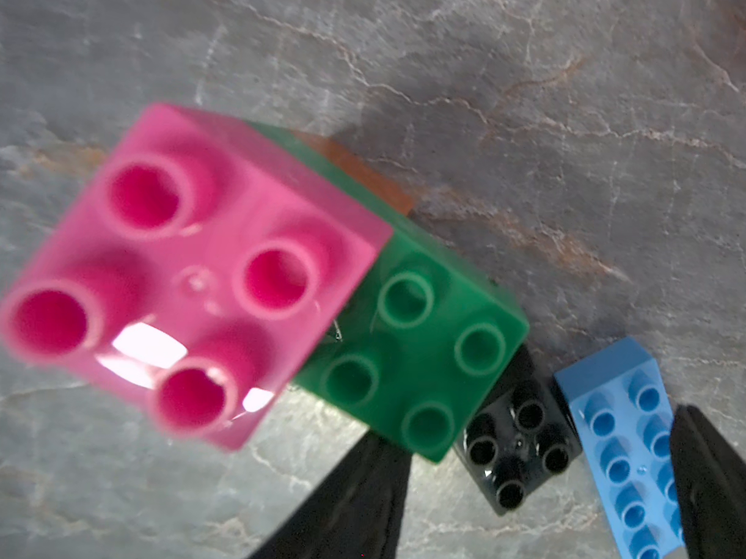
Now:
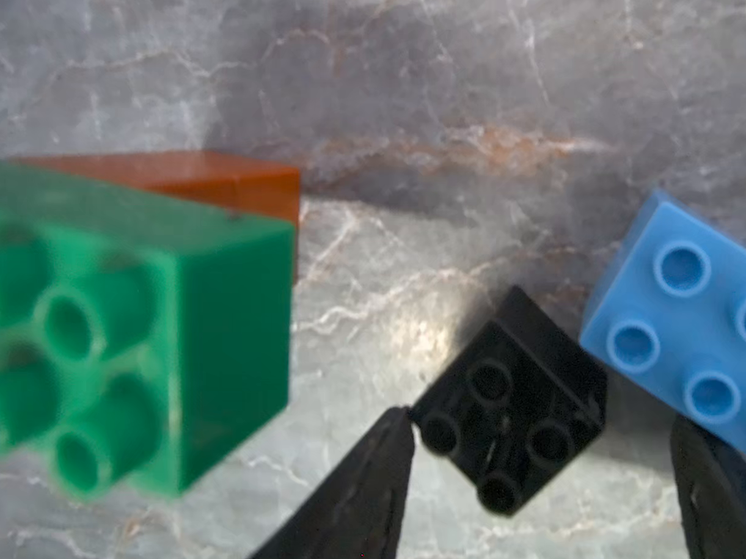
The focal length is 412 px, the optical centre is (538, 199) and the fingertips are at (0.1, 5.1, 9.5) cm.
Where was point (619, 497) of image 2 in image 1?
[543, 509]
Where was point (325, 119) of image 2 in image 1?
[455, 173]
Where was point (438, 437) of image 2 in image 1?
[483, 453]
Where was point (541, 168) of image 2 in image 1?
[588, 276]
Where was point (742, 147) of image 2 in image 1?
[690, 309]
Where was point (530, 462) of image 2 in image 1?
[535, 474]
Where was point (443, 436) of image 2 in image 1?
[487, 452]
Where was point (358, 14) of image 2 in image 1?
[516, 120]
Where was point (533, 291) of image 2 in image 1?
[549, 352]
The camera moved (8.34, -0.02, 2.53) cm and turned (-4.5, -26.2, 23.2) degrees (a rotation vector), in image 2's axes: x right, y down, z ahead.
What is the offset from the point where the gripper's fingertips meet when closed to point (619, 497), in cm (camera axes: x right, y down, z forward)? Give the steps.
Match in image 1: (543, 509)
Lens distortion: small
Corrected for the turn = (543, 509) rotated by (4.5, 26.2, -23.2) degrees = (877, 444)
Parallax in x = 877 − 619 = 258 px
Pixels from centre = 877 − 538 = 339 px
Depth = (focal length × move right − pixels from centre × move ahead) / parallax = (412 × 8.34 − 339 × 2.53) / 258 = (3436.08 − 857.67) / 258 = 2578.41 / 258 = 10.0 cm
Right of the camera ≈ 2.0 cm
Down from the camera ≈ 6.8 cm
From the fingertips = (right, down, depth) − fingertips = (2.0, 6.8, 10.0) − (0.1, 5.1, 9.5) = (1.9, 1.7, 0.5) cm
Between the fingers? maybe
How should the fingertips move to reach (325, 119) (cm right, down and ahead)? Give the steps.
Match in image 1: (455, 173)
Lens distortion: small
Corrected for the turn = (455, 173) rotated by (4.5, 26.2, -23.2) degrees = (631, 137)
Parallax in x = 631 − 325 = 306 px
Pixels from centre = 631 − 538 = 93 px
Depth = (focal length × move right − pixels from centre × move ahead) / parallax = (412 × 8.34 − 93 × 2.53) / 306 = (3436.08 − 235.29) / 306 = 3200.79 / 306 = 10.5 cm
Right of the camera = (x − centre x) × depth / focal length = (325 − 538) × 10.5 / 412 = -5.4 cm
Down from the camera = (y − centre y) × depth / focal length = (119 − 199) × 10.5 / 412 = -2.0 cm
From the fingertips = (right, down, depth) − fingertips = (-5.4, -2.0, 10.5) − (0.1, 5.1, 9.5) = (-5.5, -7.1, 1.0) cm
Between the fingers? no
